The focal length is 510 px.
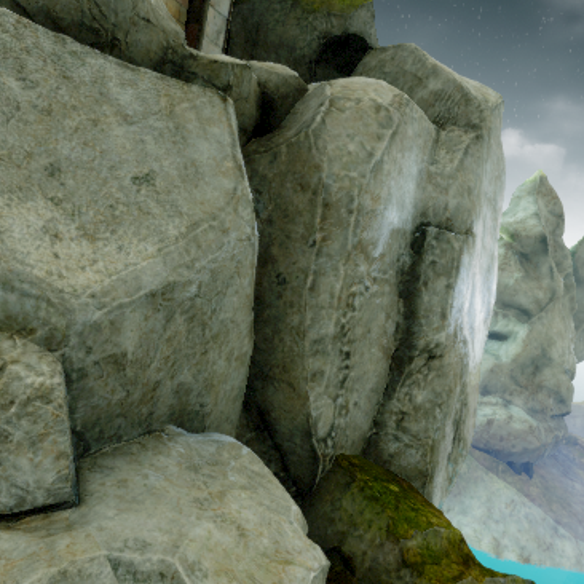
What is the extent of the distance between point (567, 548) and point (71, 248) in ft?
155

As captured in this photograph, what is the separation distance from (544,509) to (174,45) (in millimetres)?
46936

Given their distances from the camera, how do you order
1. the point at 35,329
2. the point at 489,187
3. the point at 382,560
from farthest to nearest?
the point at 489,187 > the point at 382,560 > the point at 35,329

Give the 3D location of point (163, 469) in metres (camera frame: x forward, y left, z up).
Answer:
(5.25, 1.32, -1.86)

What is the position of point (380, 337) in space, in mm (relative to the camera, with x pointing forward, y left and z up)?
(9544, -1702, -890)

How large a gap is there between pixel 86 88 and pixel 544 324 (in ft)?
177

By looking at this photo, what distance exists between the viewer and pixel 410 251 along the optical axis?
32.9 ft

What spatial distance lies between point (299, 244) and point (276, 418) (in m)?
3.02

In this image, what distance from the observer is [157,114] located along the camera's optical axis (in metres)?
6.42

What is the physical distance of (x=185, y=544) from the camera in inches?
166

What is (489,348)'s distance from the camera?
53.3 m

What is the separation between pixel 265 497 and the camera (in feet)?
18.0

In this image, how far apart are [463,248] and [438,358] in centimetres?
230

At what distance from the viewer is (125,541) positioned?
406 cm

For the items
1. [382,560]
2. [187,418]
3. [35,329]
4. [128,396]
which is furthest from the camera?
[382,560]

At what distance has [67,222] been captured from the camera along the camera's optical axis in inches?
211

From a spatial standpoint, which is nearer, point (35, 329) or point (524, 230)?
point (35, 329)

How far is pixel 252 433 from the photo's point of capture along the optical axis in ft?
28.3

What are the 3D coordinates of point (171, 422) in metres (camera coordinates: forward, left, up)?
(6.21, 1.45, -1.61)

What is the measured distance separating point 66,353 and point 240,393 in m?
3.31

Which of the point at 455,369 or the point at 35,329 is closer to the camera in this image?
the point at 35,329

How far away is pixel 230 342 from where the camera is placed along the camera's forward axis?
6.97 meters

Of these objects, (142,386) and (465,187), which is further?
(465,187)
